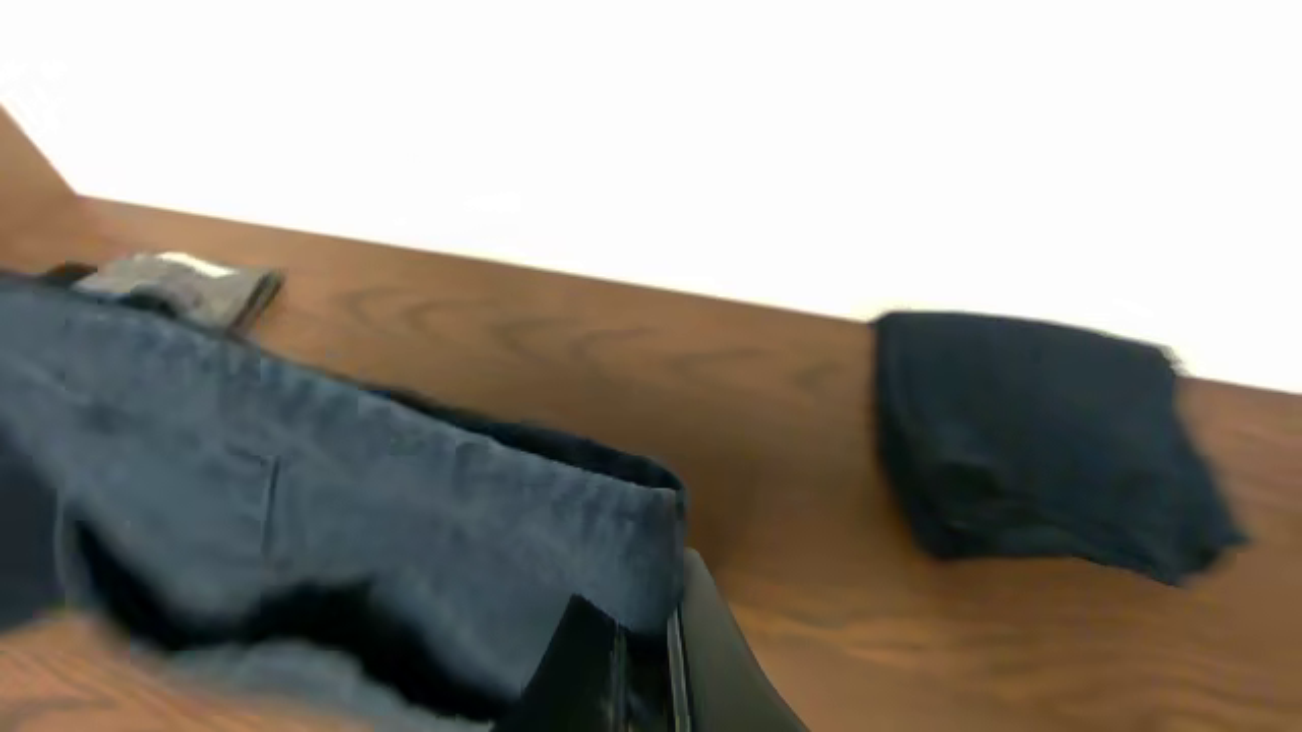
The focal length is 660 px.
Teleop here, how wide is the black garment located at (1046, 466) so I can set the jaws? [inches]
approximately 11.3 in
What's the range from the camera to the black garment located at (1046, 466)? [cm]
approximately 55.2 cm
